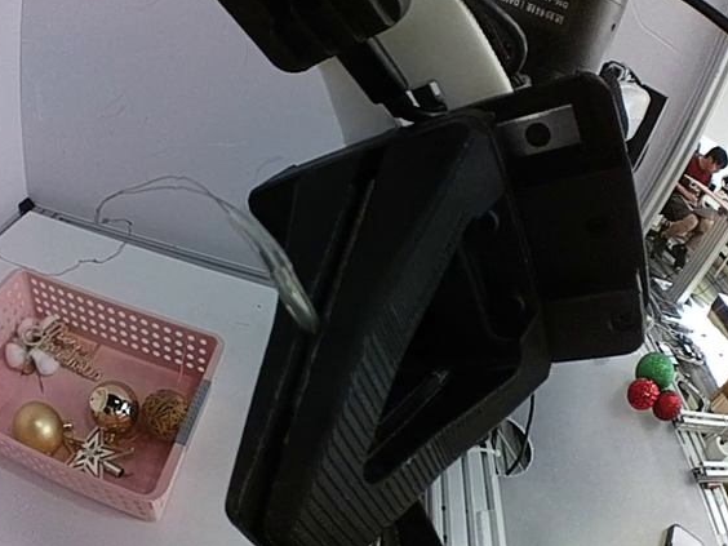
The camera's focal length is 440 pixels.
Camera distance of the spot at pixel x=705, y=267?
284.1 centimeters

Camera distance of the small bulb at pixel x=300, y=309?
6.5 centimeters

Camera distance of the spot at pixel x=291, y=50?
8.6 centimeters

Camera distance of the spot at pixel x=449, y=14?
9.2 centimeters

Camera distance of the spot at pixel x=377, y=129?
11.3 centimeters

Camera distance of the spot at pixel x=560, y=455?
55.2 centimeters

